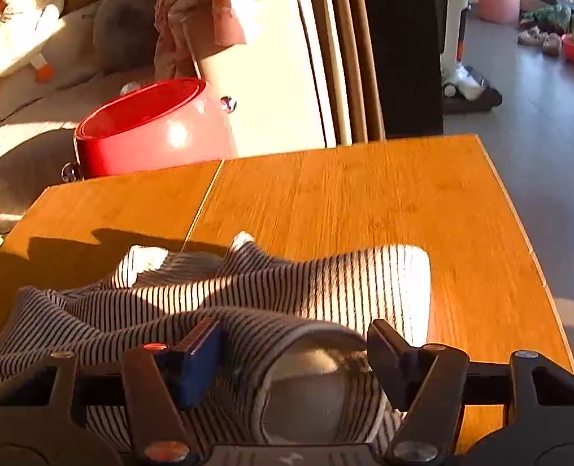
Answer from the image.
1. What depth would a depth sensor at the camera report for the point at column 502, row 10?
Close to 259.8 cm.
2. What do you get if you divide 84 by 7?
Dividing 84 by 7 gives 12.
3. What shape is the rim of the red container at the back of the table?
round, seen as an oval
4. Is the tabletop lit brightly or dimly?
Brightly
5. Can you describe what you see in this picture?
A striped cloth lies bunched up on a sunlit wooden table in front of dark gripper fingers, with a red container and a cluttered room behind it.
